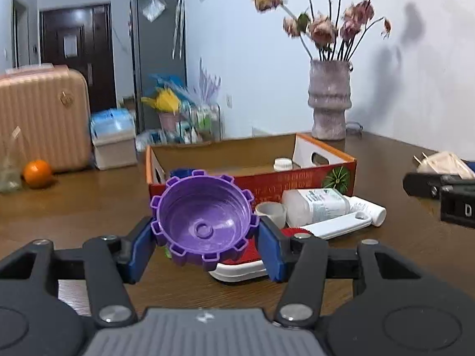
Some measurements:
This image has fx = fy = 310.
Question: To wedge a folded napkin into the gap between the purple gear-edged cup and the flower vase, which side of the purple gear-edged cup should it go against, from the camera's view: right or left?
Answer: right

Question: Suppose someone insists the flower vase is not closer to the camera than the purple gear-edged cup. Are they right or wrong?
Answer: right

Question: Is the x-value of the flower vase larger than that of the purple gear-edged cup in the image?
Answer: yes

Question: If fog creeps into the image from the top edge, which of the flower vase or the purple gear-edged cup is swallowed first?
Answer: the flower vase

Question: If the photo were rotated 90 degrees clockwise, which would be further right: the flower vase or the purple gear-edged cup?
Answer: the flower vase

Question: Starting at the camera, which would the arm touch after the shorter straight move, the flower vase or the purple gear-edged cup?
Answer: the purple gear-edged cup

